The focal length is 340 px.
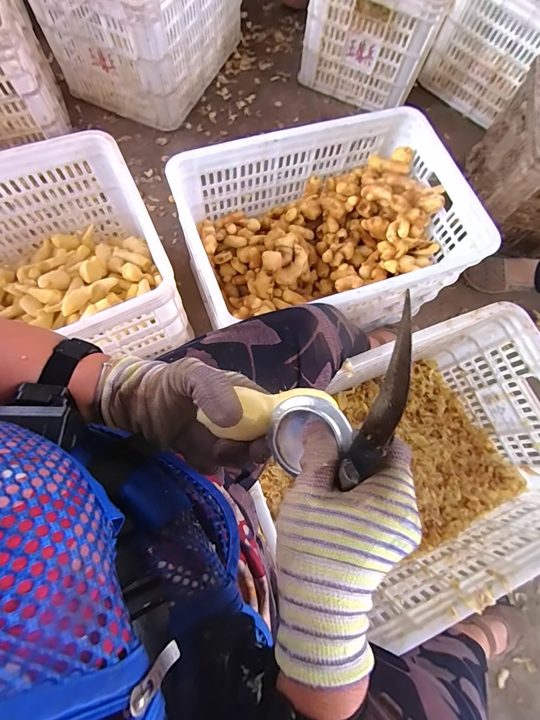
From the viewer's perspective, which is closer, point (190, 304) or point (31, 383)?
point (31, 383)

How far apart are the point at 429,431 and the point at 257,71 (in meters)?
1.199

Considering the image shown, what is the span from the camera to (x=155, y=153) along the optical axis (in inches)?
36.91

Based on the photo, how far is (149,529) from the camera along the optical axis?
23.3cm

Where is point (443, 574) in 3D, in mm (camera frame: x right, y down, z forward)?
(259, 321, 505)

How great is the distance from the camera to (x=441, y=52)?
1.016 m

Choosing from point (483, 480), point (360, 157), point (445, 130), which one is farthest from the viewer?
point (445, 130)

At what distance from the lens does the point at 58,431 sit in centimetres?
23.6

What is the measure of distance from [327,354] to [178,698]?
33.6cm

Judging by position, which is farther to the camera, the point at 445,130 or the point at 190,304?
the point at 445,130

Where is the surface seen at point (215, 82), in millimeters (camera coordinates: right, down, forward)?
(-167, -845, 1028)

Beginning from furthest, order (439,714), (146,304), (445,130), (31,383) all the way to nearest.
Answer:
(445,130), (146,304), (439,714), (31,383)

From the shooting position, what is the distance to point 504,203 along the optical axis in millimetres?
814

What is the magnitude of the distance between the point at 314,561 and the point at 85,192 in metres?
0.779

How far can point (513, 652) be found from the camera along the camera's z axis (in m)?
0.652

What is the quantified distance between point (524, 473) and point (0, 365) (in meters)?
0.826

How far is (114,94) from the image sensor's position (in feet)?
2.976

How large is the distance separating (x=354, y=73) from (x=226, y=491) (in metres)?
1.202

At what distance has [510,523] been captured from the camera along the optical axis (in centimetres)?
56.7

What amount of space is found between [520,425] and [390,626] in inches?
16.55

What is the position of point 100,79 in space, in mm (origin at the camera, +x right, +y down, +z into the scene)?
(-444, -732, 884)

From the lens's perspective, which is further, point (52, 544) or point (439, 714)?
point (439, 714)

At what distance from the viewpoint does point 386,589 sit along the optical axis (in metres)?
0.531
